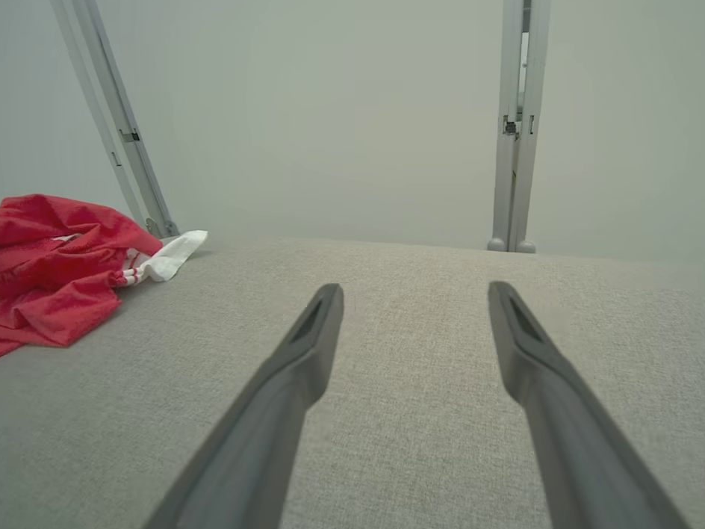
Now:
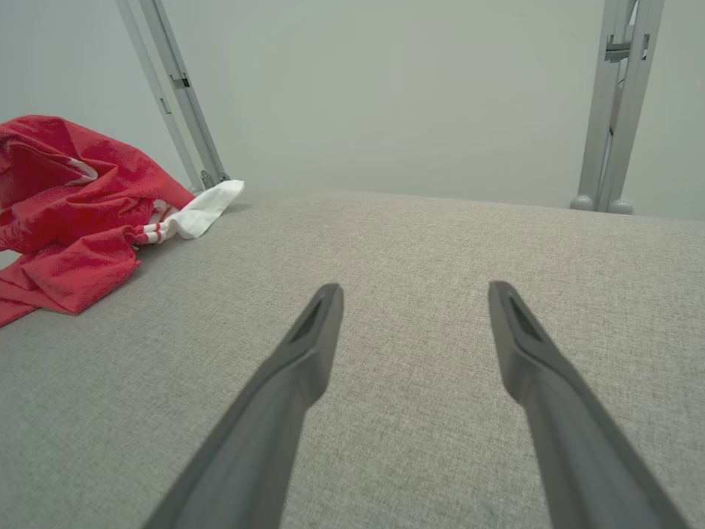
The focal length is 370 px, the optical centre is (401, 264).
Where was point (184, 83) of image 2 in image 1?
[134, 137]
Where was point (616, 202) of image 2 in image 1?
[522, 243]
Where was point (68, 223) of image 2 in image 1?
[55, 271]
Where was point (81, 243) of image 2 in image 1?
[71, 286]
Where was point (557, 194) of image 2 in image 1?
[471, 238]
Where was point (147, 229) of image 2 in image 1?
[126, 274]
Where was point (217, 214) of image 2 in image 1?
[183, 260]
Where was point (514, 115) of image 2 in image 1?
[436, 174]
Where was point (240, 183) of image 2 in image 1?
[203, 233]
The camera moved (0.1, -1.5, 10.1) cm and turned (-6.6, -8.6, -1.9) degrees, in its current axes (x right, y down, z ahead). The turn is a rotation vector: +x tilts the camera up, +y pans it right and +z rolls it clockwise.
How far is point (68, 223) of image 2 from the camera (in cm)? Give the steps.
In image 1: (55, 271)
Lens distortion: too large to triangulate
Depth ≈ 33.4 cm
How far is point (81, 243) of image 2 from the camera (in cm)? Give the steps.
In image 1: (71, 286)
Lens distortion: too large to triangulate
Depth ≈ 31.8 cm
